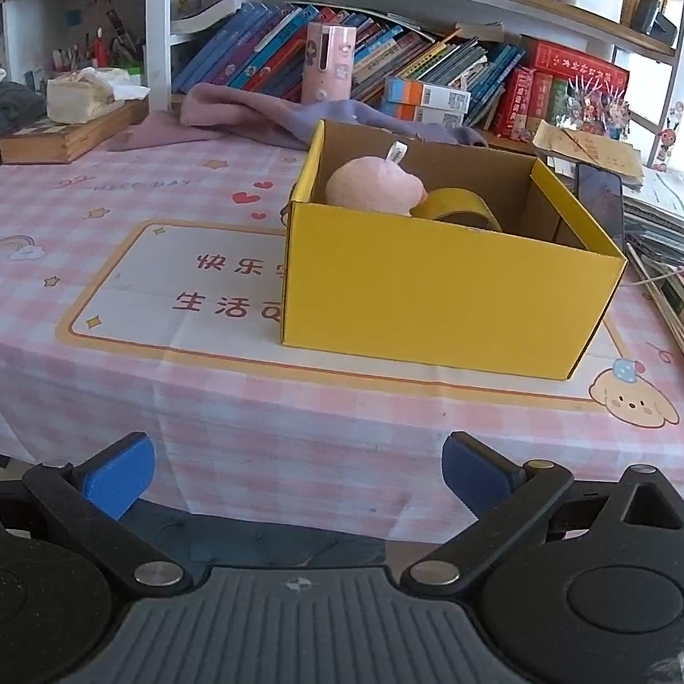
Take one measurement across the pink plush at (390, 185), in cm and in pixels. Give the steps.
Actual span ≈ 8.5 cm
Edges: (329, 178), (425, 190)
Apparent span = √((425 − 329)² + (190 − 178)²) = 97 px
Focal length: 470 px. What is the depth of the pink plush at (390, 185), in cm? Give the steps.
Distance = focal length × actual span ÷ apparent span = 470 × 8.5 ÷ 97 = 41.2 cm
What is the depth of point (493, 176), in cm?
44.8
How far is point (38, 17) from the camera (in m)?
0.824
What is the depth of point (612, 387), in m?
0.340
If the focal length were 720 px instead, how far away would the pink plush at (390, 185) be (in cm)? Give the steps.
Distance = focal length × actual span ÷ apparent span = 720 × 8.5 ÷ 97 = 63.1 cm
